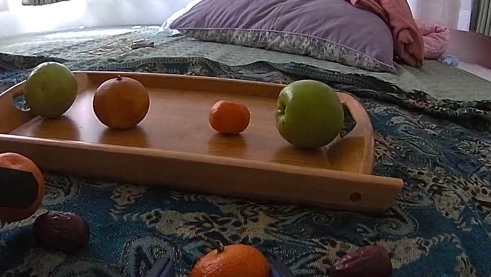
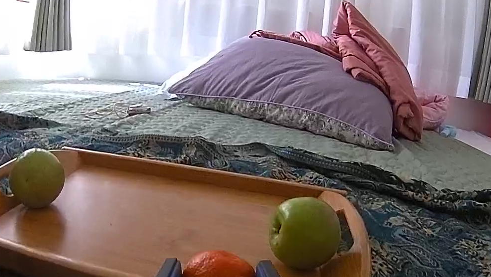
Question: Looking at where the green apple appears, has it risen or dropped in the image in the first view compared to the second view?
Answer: risen

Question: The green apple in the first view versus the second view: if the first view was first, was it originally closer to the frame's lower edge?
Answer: no

